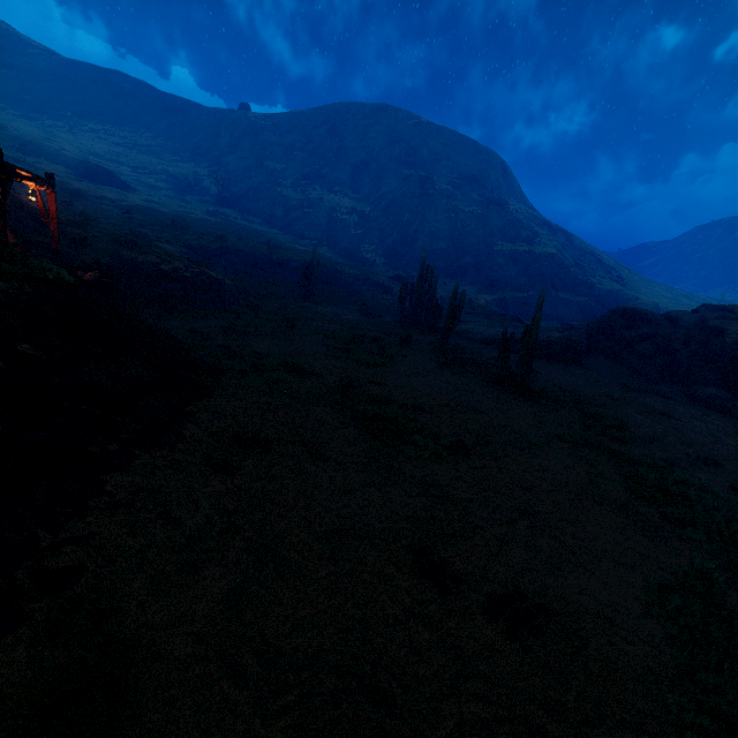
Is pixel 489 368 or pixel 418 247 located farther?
pixel 418 247

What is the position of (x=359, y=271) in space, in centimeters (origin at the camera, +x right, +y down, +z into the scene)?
(-113, -1123, 4253)

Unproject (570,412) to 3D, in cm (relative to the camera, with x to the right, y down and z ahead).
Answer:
(696, 150, 1277)

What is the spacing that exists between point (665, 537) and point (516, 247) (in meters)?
57.8

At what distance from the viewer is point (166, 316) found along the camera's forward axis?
17.4 meters

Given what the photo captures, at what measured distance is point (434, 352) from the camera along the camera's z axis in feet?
62.4

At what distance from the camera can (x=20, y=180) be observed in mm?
11305

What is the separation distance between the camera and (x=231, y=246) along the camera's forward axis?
1353 inches

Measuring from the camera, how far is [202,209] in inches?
2205

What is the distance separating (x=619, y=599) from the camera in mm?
4980

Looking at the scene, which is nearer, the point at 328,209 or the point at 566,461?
the point at 566,461

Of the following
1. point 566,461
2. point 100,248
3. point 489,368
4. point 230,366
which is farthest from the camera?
point 100,248

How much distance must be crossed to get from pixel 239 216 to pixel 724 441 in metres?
64.0

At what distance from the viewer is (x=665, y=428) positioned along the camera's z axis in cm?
1249

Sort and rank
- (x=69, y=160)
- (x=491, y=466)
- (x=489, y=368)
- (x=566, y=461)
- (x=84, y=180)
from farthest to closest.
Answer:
1. (x=69, y=160)
2. (x=84, y=180)
3. (x=489, y=368)
4. (x=566, y=461)
5. (x=491, y=466)

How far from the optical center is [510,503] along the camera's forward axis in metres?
6.81

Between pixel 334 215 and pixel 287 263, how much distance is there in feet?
101

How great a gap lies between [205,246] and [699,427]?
1344 inches

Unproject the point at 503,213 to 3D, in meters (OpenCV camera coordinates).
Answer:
(23.82, -27.50, 65.44)

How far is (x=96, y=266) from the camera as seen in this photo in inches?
642

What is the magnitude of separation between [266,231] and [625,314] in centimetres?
4971

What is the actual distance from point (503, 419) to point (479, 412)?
0.73 metres

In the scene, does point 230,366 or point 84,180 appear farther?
point 84,180
